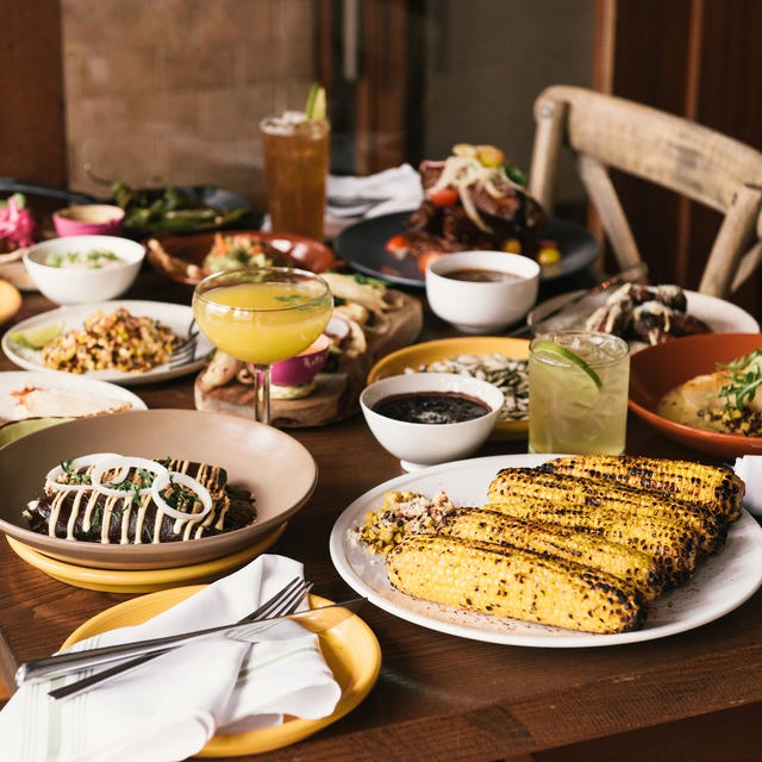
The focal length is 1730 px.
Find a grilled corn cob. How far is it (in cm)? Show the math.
Location: (513, 585)
Edges: (387, 558), (644, 611)
Size in the image = sqrt((644 - 387)^2 + (611 - 558)^2) = 262 px
Real size: about 16.4 cm
Depth = focal length * real size / size in the image = 1730 * 16.4 / 262 = 108.3 cm
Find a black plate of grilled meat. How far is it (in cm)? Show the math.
Location: (410, 262)
Edges: (333, 245), (598, 250)
Size in the image = sqrt((598 - 333)^2 + (250 - 245)^2) = 265 px
Real size: about 28.8 cm
Depth = focal length * real size / size in the image = 1730 * 28.8 / 265 = 188.0 cm
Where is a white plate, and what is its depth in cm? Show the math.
Location: (698, 308)
Edges: (531, 311), (757, 323)
Size in the image = sqrt((757 - 531)^2 + (323 - 311)^2) = 226 px
Real size: about 21.5 cm
Depth = focal length * real size / size in the image = 1730 * 21.5 / 226 = 164.6 cm
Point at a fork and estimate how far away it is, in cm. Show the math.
Location: (161, 644)
Edges: (16, 680), (308, 589)
Size in the image = sqrt((308 - 16)^2 + (680 - 589)^2) = 306 px
Real size: about 17.7 cm
Depth = focal length * real size / size in the image = 1730 * 17.7 / 306 = 100.1 cm
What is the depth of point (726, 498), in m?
1.18
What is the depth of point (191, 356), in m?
1.56
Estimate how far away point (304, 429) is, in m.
1.43
